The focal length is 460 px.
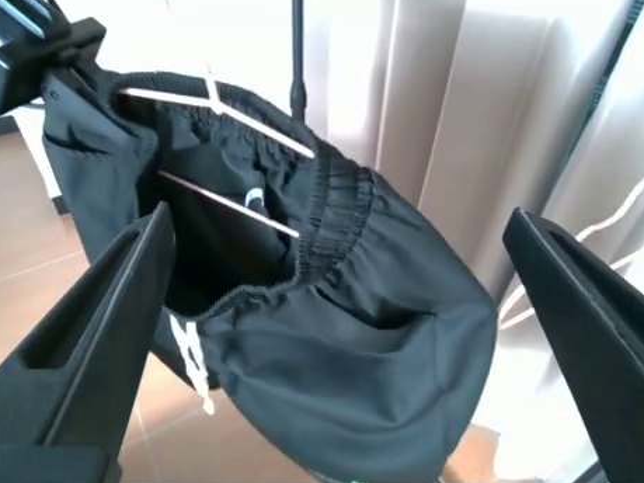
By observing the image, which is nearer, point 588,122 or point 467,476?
point 588,122

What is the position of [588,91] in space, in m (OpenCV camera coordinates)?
(0.413, -0.232, 0.714)

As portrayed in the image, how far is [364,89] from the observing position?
1.225 metres

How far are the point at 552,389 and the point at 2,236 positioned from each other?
192.5 centimetres

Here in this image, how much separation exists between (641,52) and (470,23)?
0.945 ft

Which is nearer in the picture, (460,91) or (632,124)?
(632,124)

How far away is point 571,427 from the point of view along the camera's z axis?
0.979m

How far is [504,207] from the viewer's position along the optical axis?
2.975 feet

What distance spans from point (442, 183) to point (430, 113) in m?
0.159

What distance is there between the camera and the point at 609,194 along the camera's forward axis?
28.76 inches

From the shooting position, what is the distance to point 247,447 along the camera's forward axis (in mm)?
1239

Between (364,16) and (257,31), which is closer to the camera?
(364,16)

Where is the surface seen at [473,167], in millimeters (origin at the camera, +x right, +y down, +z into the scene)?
(322, -156, 977)

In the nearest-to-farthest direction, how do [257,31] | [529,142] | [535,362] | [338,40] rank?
[529,142] → [535,362] → [338,40] → [257,31]

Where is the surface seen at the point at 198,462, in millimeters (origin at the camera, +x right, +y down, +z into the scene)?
(-334, 598, 1206)

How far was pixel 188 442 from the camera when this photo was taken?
1.244 m

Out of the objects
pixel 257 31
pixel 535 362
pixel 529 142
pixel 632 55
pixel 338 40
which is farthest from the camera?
pixel 257 31

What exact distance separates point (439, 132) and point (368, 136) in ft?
1.188

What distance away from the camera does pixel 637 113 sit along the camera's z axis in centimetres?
65.5

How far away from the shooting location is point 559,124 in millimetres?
766

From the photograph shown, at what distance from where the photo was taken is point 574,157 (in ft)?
2.438

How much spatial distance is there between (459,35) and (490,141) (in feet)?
0.695

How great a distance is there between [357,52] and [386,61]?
0.127m
